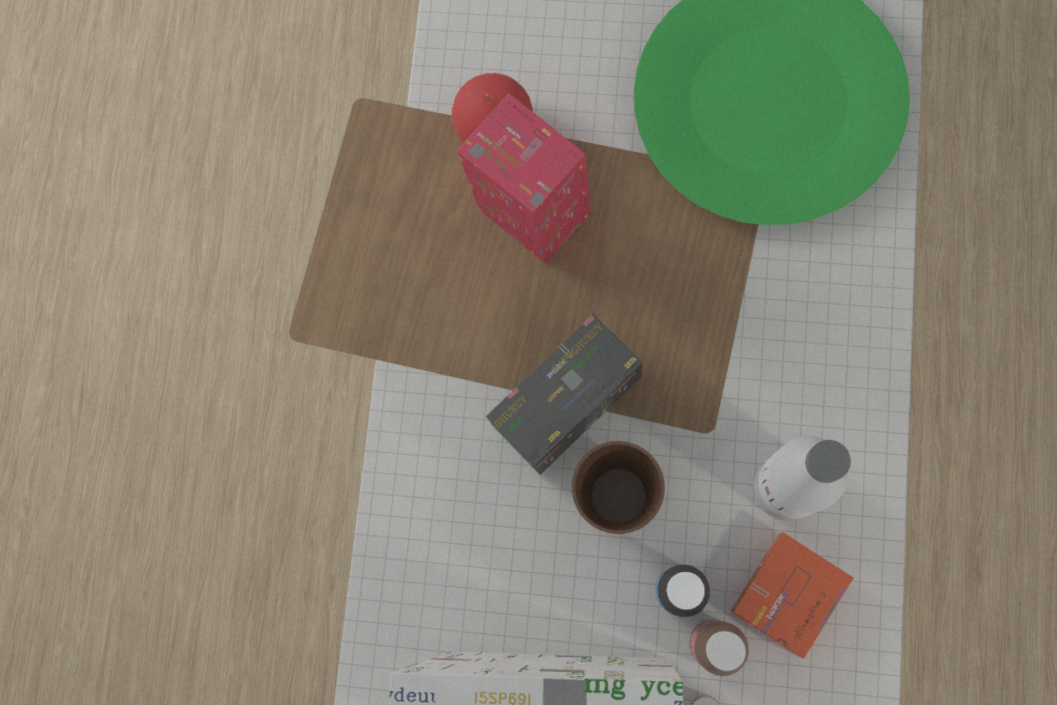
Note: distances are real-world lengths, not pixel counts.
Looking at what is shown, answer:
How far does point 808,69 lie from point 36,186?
4.107 ft

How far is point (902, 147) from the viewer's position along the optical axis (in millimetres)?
1144

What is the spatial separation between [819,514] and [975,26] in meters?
1.039

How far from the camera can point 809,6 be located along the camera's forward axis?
1.167m

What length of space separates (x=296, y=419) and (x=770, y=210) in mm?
878

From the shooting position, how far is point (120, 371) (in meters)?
1.789

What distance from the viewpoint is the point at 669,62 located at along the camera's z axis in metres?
1.167

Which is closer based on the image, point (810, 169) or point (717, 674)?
point (717, 674)

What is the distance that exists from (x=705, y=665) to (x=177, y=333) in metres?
1.102

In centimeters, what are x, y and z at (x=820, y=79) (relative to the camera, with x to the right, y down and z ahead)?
(28.4, -26.5, 115.9)

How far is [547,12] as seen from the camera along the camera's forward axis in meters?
1.200

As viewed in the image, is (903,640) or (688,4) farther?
(903,640)

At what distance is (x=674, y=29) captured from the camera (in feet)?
3.839

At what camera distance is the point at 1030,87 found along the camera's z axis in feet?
5.797

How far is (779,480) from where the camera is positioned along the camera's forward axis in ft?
3.098

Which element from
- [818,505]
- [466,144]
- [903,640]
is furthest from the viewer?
[903,640]

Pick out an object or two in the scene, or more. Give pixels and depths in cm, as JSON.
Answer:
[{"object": "bottle", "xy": [683, 590], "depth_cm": 97.0}]

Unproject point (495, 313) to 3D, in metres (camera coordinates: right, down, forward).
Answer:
(-0.031, -0.038, 1.142)
